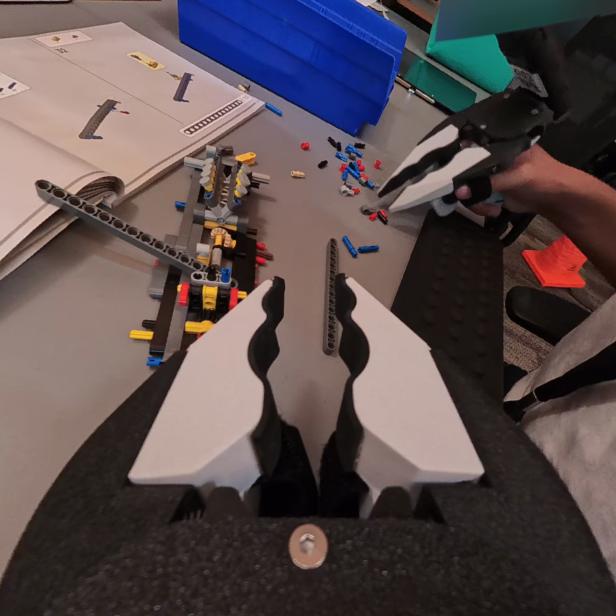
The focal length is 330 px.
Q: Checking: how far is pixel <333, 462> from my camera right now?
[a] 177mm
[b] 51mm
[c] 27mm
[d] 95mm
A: [a]
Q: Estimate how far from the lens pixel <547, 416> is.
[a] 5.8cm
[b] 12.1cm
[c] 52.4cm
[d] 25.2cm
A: [d]
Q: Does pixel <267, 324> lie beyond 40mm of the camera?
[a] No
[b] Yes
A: [b]
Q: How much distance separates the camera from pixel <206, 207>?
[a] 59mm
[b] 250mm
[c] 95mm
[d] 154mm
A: [b]
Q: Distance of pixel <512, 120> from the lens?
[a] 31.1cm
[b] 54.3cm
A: [a]
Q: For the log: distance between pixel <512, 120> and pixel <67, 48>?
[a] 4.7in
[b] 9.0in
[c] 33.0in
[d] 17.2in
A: [d]
